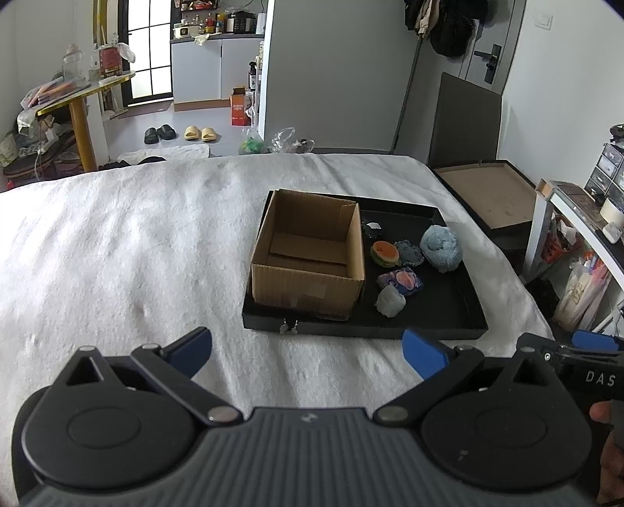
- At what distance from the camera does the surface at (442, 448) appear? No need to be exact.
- Approximately 5 cm.
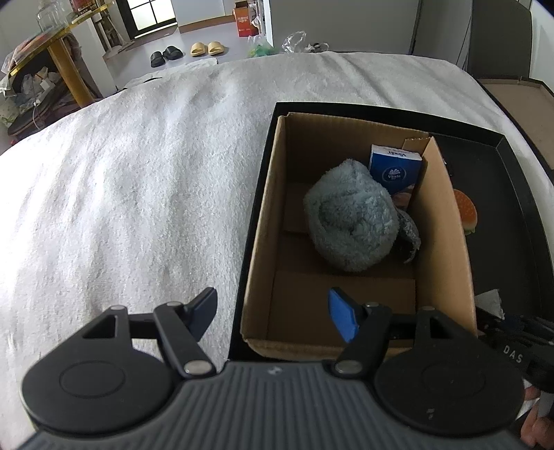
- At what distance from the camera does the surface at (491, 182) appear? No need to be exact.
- Approximately 29 cm.
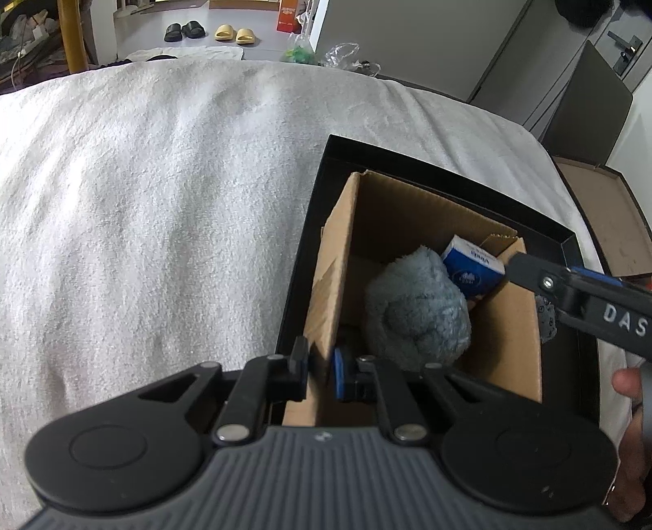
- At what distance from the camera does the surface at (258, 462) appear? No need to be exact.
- Approximately 5 cm.
